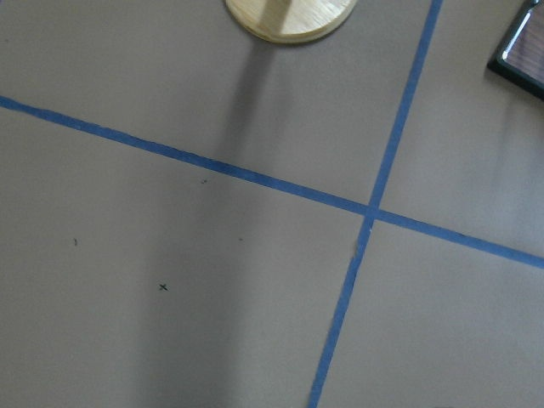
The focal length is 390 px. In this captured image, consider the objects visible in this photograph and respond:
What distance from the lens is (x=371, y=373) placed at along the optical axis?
0.367 metres

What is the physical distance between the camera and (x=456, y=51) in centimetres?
37.1

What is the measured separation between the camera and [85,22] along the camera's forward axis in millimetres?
372

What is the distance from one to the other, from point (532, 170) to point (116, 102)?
0.398 m

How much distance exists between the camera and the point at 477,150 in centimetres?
37.0

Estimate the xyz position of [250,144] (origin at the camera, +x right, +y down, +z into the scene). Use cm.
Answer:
(-2.1, -5.5, 37.0)

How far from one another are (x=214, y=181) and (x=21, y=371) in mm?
255

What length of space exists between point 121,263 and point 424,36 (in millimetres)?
357

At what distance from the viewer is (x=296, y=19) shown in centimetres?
36.1

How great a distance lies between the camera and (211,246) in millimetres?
369

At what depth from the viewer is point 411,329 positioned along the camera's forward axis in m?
0.368

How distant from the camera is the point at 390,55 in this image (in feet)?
1.217

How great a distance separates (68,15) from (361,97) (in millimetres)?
289

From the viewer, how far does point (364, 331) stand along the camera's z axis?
1.206ft

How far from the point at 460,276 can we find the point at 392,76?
0.199 meters

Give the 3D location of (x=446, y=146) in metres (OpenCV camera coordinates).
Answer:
(0.163, -0.053, 0.370)

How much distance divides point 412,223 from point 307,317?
13.2 cm

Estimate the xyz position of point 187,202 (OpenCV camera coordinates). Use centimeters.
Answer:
(-8.0, 0.0, 36.9)
